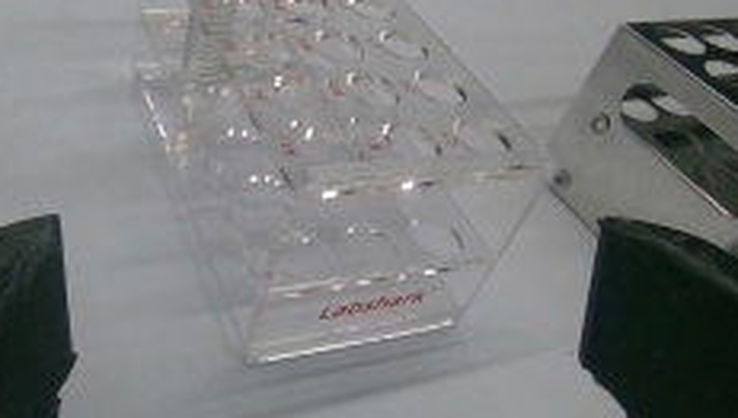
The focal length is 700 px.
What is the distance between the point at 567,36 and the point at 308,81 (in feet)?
0.96

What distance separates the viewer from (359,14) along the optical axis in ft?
0.79

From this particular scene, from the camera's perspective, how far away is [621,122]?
0.953ft

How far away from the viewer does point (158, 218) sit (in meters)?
0.24

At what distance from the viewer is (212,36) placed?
206mm

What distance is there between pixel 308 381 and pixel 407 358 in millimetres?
36

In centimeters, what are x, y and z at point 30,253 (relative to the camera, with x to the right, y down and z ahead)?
(-4.0, 0.5, 7.8)

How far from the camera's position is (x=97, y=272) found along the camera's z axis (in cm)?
21.2

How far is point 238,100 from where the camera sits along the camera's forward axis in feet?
0.64

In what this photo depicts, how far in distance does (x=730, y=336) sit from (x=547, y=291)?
193 mm

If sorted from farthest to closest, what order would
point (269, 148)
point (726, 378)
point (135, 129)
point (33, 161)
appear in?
point (135, 129), point (33, 161), point (269, 148), point (726, 378)

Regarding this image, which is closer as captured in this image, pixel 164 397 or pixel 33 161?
pixel 164 397

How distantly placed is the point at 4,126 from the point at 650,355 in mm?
240

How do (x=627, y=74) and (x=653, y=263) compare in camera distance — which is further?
(x=627, y=74)

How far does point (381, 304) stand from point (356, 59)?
76 millimetres

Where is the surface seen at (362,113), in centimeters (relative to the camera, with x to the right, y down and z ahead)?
(-0.3, -2.6, 19.6)

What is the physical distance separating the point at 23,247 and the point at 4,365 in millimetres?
16

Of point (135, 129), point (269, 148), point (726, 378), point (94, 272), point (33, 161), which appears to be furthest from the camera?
point (135, 129)

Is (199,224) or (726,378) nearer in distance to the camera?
(726,378)

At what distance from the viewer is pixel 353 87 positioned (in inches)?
8.13

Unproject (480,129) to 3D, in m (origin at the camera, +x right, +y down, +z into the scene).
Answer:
(0.031, -0.023, 0.210)

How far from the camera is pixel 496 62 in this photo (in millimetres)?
401

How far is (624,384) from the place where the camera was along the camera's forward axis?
9.6 cm
